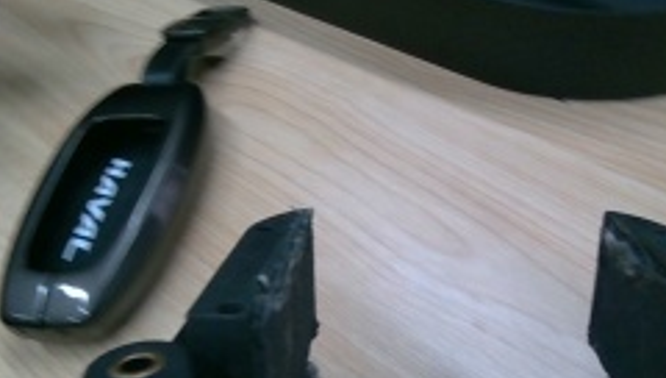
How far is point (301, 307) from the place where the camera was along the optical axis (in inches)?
3.58

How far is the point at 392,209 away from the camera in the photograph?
0.165m

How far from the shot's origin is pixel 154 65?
0.203m

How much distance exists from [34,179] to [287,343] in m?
0.147

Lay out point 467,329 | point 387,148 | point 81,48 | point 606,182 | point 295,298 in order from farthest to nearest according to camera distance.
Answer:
point 81,48
point 387,148
point 606,182
point 467,329
point 295,298

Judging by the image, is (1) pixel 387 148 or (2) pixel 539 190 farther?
(1) pixel 387 148

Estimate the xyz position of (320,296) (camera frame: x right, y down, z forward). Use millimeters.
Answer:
(-3, 27, 149)

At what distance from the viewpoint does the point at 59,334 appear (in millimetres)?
155

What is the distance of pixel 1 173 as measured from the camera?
20.4 centimetres

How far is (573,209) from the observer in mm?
154

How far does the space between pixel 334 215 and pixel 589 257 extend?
2.68 inches

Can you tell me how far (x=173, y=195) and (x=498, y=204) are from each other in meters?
0.086

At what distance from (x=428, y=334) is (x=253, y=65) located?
0.416 ft

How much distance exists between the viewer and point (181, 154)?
0.170 m

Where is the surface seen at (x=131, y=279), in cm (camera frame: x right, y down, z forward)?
(-4.7, 2.2, 14.9)

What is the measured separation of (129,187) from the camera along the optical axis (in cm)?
16.1

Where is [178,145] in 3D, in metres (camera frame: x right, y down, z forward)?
(-0.041, -0.011, 0.171)

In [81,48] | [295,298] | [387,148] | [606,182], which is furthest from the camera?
[81,48]

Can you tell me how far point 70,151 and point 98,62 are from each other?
0.077 metres

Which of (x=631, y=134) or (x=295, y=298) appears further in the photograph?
(x=631, y=134)

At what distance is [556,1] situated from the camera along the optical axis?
0.222 metres

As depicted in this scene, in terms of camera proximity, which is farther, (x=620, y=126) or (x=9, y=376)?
(x=620, y=126)

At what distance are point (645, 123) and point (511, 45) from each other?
46mm
